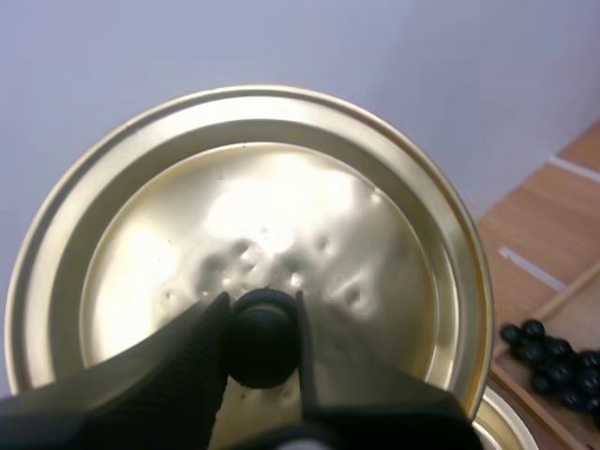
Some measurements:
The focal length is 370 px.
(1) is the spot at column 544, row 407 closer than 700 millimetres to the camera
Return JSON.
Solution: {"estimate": true}
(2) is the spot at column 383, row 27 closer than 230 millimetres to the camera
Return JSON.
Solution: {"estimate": false}
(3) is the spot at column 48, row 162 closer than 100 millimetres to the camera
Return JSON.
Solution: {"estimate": false}
